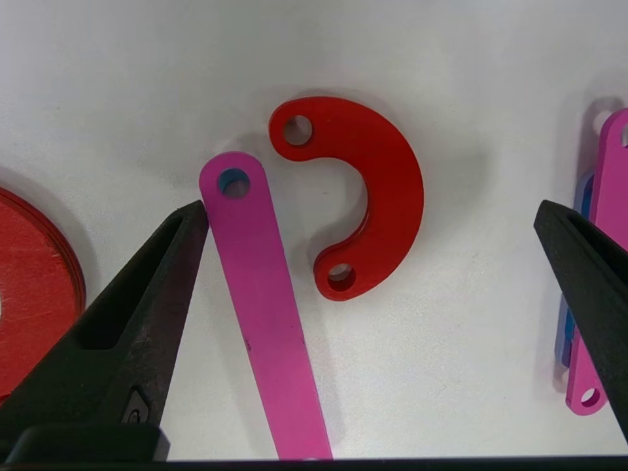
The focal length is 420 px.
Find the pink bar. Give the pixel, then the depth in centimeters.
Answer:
[258, 295], 13.7 centimeters

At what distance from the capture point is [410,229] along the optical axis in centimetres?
14.4

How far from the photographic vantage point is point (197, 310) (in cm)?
14.8

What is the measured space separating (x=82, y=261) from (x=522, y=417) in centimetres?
19.2

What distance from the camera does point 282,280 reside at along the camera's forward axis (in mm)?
136

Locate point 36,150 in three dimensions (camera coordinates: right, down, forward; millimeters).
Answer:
(-80, -24, 126)

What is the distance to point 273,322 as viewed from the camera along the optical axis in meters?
0.140

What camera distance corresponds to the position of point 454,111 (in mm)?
141

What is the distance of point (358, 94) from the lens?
135mm

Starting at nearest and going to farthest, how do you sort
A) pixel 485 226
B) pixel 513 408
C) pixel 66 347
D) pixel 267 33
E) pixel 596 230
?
pixel 66 347, pixel 596 230, pixel 267 33, pixel 485 226, pixel 513 408

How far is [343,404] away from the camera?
17.0 cm

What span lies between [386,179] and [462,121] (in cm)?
3.5

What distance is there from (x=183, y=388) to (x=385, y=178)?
0.104m

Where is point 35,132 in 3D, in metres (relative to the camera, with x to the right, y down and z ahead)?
(-0.079, -0.029, 0.125)

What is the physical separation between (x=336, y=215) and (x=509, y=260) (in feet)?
0.242

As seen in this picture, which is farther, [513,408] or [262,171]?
[513,408]

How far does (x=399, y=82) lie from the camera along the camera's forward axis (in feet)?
0.445

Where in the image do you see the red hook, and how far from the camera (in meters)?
[396,193], 0.139 meters

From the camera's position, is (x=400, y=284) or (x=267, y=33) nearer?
(x=267, y=33)
